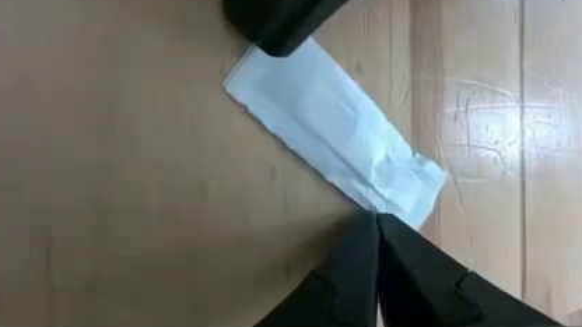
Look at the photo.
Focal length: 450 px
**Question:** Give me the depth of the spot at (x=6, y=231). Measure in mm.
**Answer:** around 68 millimetres

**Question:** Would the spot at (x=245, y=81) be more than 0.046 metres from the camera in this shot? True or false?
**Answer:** true

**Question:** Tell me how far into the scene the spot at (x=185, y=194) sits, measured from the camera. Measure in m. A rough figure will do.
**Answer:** around 0.08 metres

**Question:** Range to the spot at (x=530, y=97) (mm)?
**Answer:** around 118 millimetres

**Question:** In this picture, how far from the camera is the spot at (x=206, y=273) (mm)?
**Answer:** around 81 millimetres

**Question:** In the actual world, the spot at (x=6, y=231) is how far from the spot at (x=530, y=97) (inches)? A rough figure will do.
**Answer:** around 5 inches

